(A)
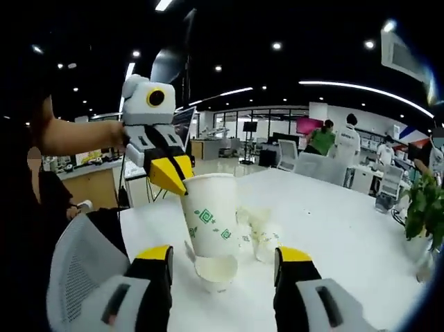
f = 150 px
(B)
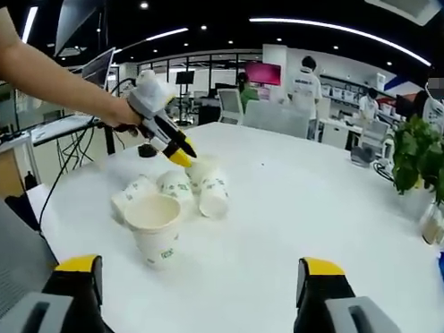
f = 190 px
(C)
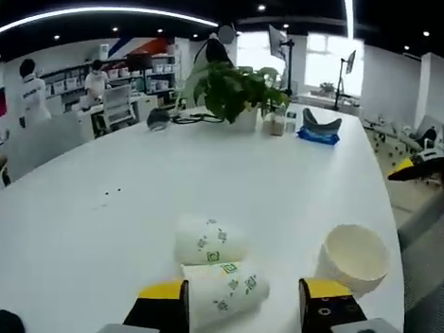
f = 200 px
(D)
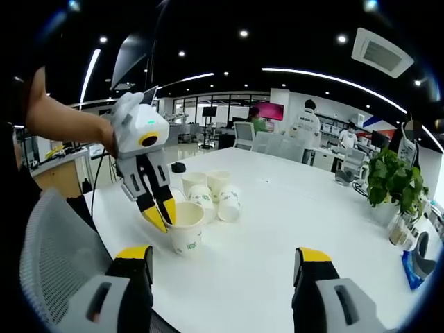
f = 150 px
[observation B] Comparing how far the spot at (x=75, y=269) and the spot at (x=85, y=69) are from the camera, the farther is the spot at (x=85, y=69).
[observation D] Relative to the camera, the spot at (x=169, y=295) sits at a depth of 16 cm.
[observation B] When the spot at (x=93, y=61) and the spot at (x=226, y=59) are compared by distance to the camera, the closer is the spot at (x=93, y=61).
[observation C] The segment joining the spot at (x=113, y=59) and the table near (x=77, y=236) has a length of 568 cm.
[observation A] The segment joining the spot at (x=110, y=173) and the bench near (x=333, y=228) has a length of 205 cm.
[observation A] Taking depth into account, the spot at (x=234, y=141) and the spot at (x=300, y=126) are 298 cm apart.
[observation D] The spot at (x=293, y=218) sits 38 cm from the camera.
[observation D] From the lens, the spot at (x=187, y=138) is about 512 cm away.
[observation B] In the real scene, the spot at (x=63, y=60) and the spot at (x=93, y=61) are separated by 578 cm, point to point.
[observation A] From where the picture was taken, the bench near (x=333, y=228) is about 40 cm away.
